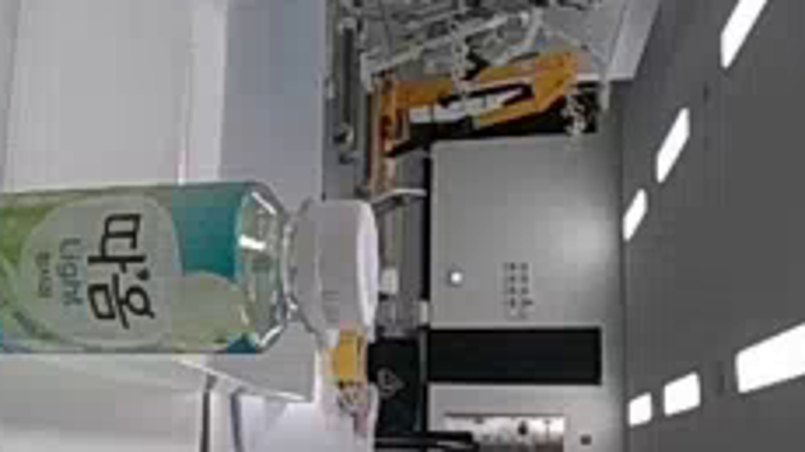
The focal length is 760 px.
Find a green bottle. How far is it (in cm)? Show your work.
Position in the image: (134, 268)
Edges: (103, 190), (103, 352)
Size in pixels = 352 - 190 = 162 px
True size ≈ 5.0 cm
Depth = focal length × true size / size in pixels = 760 × 5.0 / 162 = 23.5 cm
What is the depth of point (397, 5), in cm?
408.9
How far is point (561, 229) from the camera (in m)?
7.807
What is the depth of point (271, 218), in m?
0.230
